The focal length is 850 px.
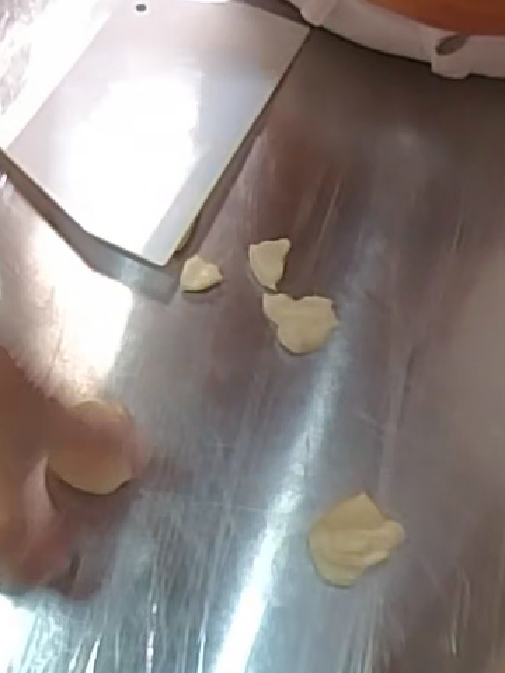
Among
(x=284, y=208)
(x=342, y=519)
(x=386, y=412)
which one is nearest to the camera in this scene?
(x=342, y=519)

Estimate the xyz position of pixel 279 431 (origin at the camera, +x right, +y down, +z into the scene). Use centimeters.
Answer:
(1.3, 4.6, 42.1)

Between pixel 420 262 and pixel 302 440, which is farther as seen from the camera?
pixel 420 262

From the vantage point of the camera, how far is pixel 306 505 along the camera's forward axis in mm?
408

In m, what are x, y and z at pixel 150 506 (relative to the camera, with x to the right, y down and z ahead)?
(-0.047, 0.079, 0.400)

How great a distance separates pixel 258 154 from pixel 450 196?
11.0cm

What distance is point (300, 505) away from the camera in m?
0.408

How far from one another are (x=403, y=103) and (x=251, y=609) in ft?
0.966

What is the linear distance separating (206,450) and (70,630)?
10.0 cm

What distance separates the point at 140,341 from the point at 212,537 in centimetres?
10.3

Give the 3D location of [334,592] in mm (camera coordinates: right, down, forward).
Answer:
(36, 114, 394)

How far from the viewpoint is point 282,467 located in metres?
0.415

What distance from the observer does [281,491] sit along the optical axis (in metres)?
0.411

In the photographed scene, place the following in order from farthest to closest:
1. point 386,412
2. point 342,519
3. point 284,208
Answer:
point 284,208 > point 386,412 > point 342,519

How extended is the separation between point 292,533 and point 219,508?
0.117ft

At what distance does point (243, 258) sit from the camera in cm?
45.3

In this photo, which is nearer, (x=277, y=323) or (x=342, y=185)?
(x=277, y=323)

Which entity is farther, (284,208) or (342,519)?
(284,208)

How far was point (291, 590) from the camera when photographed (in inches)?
15.54

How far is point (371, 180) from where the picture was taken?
0.482m

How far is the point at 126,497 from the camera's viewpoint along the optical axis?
39.8 centimetres

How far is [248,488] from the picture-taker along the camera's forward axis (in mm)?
410
